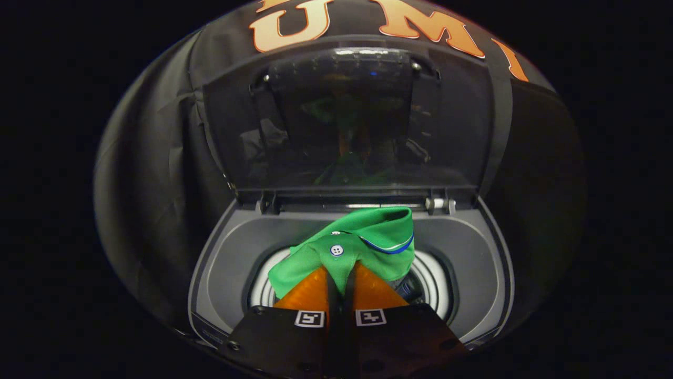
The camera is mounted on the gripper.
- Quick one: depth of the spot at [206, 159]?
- about 46.6 cm
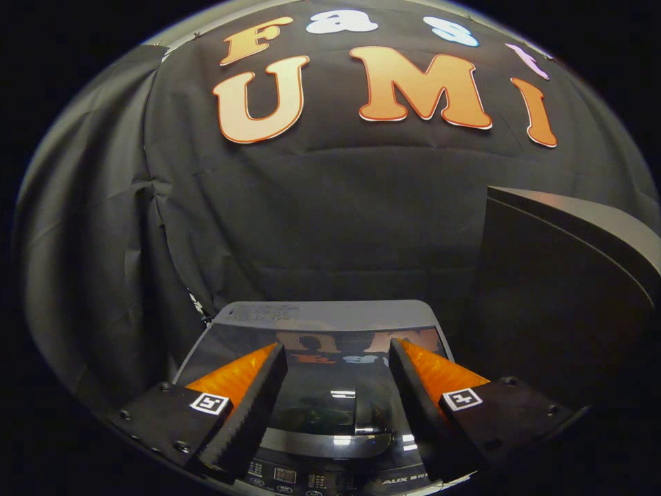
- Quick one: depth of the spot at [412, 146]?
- about 45.1 cm
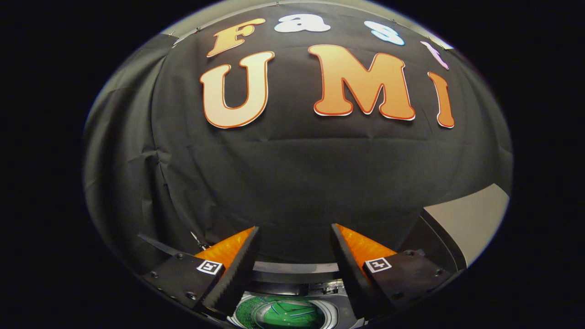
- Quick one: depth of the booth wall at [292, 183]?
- about 48.2 cm
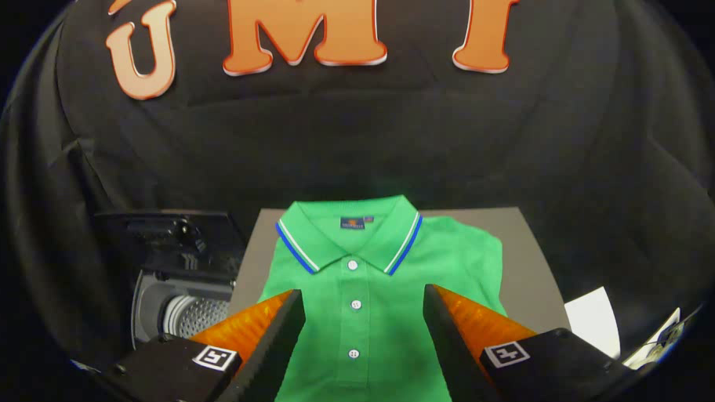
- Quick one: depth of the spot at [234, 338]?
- about 8.6 cm
